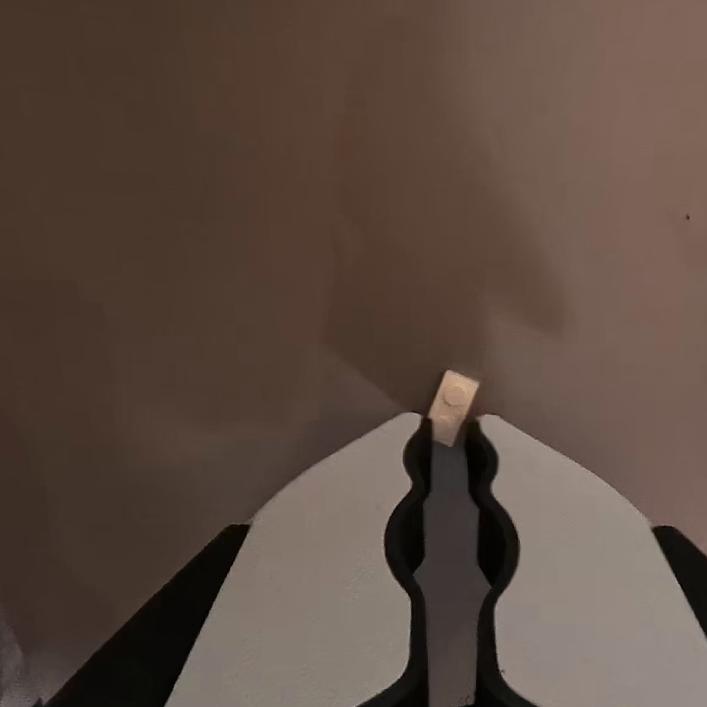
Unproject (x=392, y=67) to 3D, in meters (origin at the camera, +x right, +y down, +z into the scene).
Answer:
(0.010, -0.054, 0.136)

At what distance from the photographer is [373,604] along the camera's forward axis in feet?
0.255

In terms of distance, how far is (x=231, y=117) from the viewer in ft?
0.482

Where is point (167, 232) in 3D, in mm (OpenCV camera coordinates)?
(-39, -24, 156)

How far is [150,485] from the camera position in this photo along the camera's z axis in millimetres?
171

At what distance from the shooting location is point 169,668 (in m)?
0.073

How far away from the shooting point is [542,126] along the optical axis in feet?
0.429

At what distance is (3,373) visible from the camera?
174 mm

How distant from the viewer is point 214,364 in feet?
0.523

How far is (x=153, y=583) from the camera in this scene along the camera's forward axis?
6.99 inches

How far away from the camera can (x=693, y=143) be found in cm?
12.4

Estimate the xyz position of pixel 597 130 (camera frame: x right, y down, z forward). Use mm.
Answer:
(49, -42, 128)
